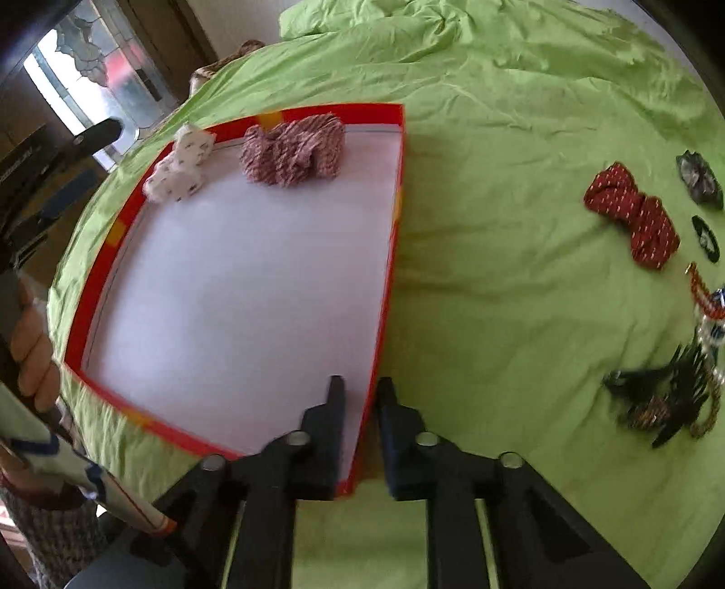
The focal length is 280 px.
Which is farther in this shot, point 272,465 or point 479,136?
point 479,136

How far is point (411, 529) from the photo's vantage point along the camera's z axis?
9.4cm

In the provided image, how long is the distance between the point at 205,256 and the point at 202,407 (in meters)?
0.102

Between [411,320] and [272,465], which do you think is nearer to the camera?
[272,465]

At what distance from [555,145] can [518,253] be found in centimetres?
14.8

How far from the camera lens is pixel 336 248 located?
0.157 m

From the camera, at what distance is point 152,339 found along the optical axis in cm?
15.3

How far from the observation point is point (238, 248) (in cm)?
16.8

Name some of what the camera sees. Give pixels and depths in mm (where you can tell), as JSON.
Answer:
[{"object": "red plaid scrunchie", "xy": [654, 234]}, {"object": "red dotted bow", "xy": [632, 215]}, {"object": "red-rimmed tray", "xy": [398, 149], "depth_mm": 185}, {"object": "dark scrunchie", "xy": [700, 179]}, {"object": "white cherry-print scrunchie", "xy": [179, 170], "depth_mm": 182}]

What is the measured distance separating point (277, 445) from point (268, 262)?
11.4cm

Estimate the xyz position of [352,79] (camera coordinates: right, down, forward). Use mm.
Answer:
(-7, -299, 264)

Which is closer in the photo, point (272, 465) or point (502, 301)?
point (272, 465)

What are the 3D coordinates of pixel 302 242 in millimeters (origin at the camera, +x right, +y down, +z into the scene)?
(-33, -42, 162)

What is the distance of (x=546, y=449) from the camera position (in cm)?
9.8

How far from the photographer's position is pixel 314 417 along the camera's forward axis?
0.094 metres

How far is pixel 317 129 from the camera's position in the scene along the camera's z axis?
0.172 metres

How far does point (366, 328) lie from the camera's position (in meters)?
0.137
